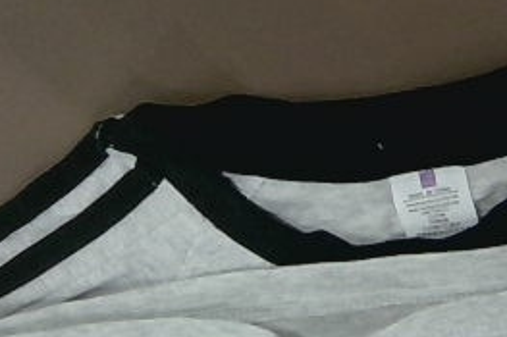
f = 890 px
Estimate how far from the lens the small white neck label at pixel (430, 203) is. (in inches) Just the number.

11.5

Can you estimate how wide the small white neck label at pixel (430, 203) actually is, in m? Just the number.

0.025

